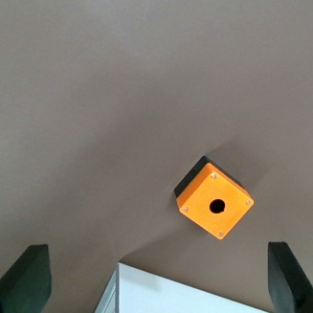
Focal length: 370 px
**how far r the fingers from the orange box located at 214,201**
I estimate 34.8 cm.

